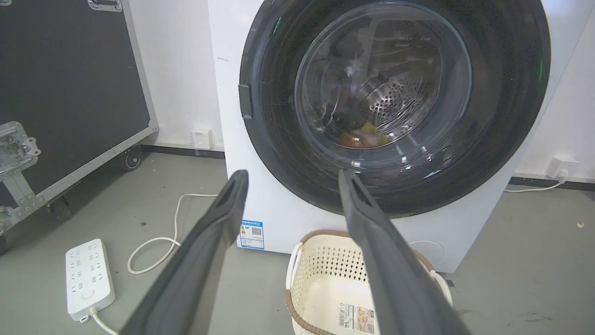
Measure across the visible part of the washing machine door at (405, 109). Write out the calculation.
Physical size: about 48.9 cm
Endpoints: (241, 109), (539, 109)
Size in pixels = 539 - 241 = 298 px
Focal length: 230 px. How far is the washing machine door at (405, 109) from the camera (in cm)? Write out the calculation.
Depth = focal length * physical size / size in pixels = 230 * 48.9 / 298 = 37.7 cm
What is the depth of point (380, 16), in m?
0.359
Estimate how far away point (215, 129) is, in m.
1.126
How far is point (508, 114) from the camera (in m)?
0.355
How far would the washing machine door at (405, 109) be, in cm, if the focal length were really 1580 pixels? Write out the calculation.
Depth = focal length * physical size / size in pixels = 1580 * 48.9 / 298 = 259.3 cm
